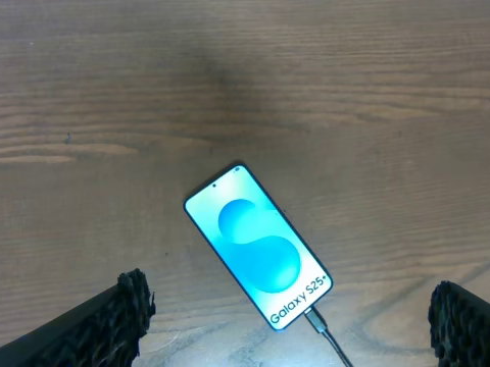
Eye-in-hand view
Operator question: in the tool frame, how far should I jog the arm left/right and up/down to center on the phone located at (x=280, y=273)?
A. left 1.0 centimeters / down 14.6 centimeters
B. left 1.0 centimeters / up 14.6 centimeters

A.

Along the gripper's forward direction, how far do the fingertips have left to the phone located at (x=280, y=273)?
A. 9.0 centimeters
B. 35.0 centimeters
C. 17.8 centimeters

C.

